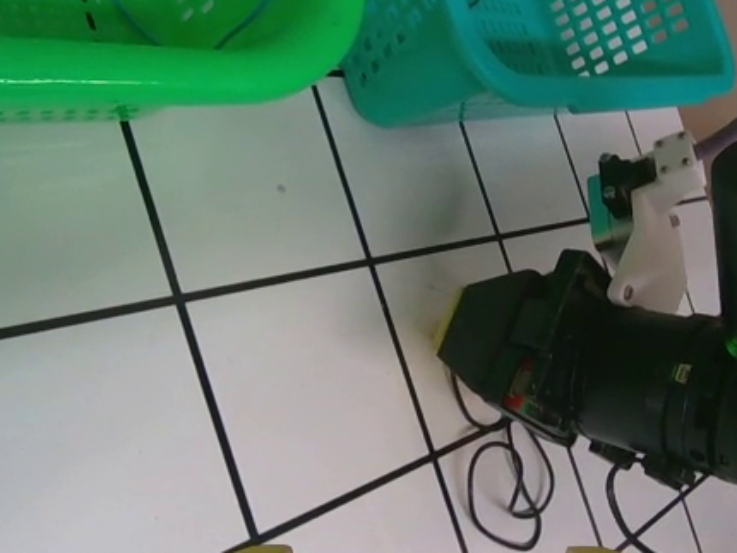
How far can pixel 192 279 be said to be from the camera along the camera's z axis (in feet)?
0.916

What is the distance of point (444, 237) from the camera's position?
37.2 cm

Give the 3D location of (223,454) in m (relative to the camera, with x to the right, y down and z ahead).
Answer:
(-0.056, 0.070, 0.265)

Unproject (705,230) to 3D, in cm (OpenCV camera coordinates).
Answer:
(28.9, -4.0, 56.4)

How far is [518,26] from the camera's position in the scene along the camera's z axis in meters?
0.465

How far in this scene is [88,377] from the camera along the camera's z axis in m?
0.245

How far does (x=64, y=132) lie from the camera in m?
0.267

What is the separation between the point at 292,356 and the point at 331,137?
4.55 inches

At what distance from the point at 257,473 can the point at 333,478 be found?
0.116 feet

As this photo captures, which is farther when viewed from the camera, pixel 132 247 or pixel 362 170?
pixel 362 170

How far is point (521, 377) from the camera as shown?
0.853 ft

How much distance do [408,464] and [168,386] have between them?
118 mm

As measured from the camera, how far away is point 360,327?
321 mm

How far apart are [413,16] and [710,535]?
1.298ft

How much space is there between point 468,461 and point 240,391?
0.127 m

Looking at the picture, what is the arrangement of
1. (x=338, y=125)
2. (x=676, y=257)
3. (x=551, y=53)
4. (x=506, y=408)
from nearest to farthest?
1. (x=506, y=408)
2. (x=676, y=257)
3. (x=338, y=125)
4. (x=551, y=53)

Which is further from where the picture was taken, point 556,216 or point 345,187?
point 556,216

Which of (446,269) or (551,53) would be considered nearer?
(446,269)

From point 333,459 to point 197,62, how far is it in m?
0.171

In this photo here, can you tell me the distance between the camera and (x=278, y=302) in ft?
0.981

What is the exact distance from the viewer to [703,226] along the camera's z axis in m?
0.564

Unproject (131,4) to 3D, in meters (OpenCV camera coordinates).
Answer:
(-0.096, -0.111, 0.292)

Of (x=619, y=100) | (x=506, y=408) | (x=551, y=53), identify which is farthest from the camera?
(x=551, y=53)
